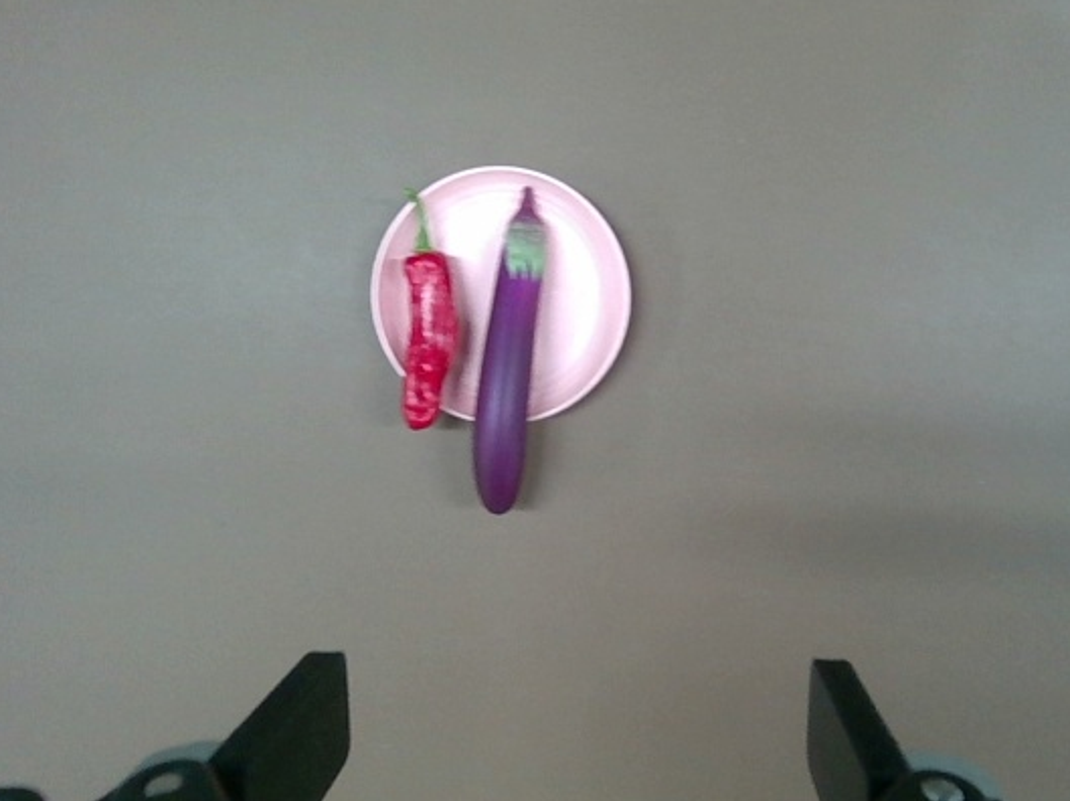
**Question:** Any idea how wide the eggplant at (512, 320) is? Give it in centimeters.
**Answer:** 3.6 centimeters

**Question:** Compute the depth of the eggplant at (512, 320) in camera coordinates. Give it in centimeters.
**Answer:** 58.3 centimeters

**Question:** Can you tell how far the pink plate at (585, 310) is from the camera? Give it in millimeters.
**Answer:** 625 millimeters

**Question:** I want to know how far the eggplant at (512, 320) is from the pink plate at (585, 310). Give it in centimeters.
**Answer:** 6.8 centimeters

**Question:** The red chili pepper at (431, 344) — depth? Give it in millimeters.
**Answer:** 588 millimeters

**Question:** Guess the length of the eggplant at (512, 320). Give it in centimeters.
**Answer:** 25.3 centimeters

